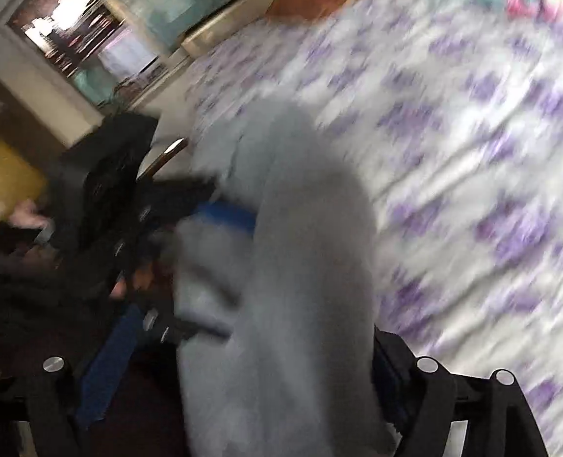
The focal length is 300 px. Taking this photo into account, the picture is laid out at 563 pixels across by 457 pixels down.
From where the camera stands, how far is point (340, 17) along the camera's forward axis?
45.7 cm

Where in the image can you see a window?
[121,3]

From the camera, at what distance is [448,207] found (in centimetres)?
19.2

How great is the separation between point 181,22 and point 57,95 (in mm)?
806

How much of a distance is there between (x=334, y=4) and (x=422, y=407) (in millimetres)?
719

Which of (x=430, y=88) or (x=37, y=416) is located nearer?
(x=37, y=416)

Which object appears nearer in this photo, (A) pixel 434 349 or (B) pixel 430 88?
(A) pixel 434 349

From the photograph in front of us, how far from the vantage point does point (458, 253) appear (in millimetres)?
172

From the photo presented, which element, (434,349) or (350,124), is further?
(350,124)

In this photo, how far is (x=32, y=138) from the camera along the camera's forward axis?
1.109 m

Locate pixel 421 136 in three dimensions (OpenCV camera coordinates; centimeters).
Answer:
(11.8, -7.4, 22.3)

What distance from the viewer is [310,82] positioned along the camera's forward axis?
367mm

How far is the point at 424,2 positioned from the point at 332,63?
0.220 m

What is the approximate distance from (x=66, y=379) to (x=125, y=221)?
0.146 metres

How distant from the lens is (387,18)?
1.198 ft

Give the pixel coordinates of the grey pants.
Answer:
(288, 281)

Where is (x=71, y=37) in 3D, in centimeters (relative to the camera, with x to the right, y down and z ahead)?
(-111.3, -106.5, 111.2)

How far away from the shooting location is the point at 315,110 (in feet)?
1.061

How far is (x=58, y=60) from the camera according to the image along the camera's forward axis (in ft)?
3.781
